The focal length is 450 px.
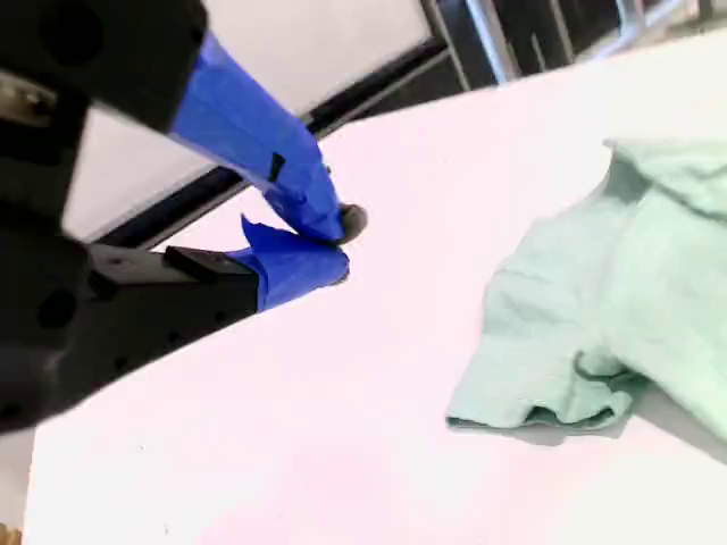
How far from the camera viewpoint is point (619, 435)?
12.5 centimetres

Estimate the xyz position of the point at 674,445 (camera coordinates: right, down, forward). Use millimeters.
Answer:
(81, 44, 116)

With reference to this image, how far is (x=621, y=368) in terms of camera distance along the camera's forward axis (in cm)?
13.2

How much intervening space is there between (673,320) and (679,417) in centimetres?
2.7

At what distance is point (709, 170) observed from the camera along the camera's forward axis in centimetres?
15.3

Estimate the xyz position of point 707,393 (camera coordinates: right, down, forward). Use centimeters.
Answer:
(8.6, 2.9, 11.2)

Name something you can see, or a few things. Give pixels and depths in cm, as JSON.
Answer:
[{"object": "sleeve", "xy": [636, 283], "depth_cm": 14.0}]

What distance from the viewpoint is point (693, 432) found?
0.116 meters

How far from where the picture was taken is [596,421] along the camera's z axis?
0.129 m

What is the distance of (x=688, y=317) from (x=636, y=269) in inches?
0.89

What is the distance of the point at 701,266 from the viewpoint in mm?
134

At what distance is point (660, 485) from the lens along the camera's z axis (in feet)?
0.367

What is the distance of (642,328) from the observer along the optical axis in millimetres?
130

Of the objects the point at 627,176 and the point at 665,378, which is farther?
the point at 627,176

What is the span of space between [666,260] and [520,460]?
0.256 feet
